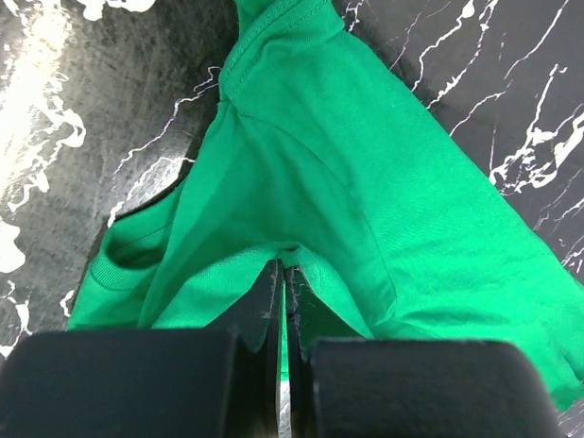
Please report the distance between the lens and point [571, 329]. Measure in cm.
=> roughly 39.9 centimetres
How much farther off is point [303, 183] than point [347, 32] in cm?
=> roughly 3.4 centimetres
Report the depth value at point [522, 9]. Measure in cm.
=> roughly 20.3 centimetres
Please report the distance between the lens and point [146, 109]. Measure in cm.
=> roughly 17.5 centimetres
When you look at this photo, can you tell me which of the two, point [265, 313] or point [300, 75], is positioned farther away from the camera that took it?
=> point [300, 75]
